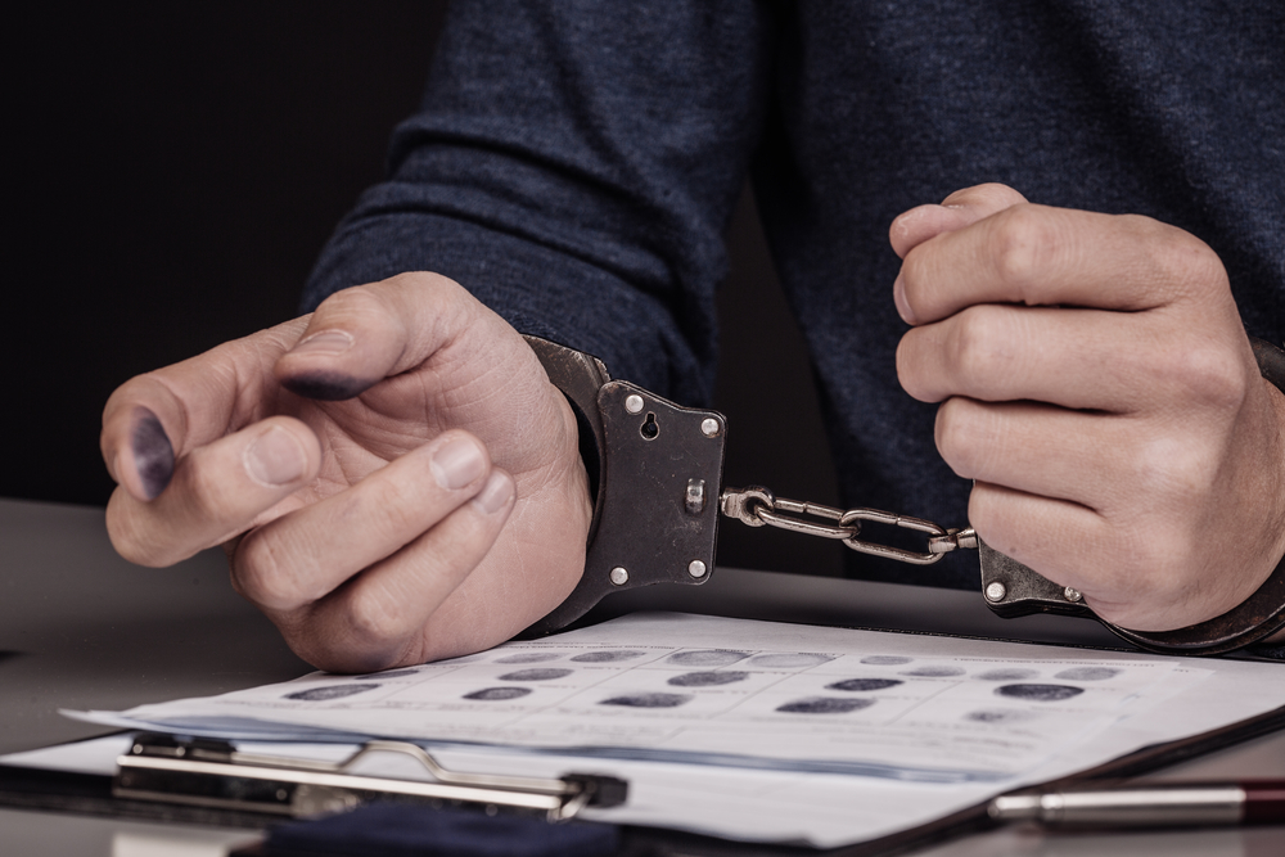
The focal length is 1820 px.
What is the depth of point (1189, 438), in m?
0.517
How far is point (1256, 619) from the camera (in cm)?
54.8
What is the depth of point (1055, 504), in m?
0.524
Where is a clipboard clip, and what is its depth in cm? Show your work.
Pixel: (336, 783)
Opposite edges: (120, 771), (625, 798)
Span in the image = √((625 − 120)² + (798 − 771)²) = 506 px
Actual span ≈ 11.0 cm
Distance from the camera = focal length × actual span ÷ span in the image = 1820 × 11.0 ÷ 506 = 39.6 cm
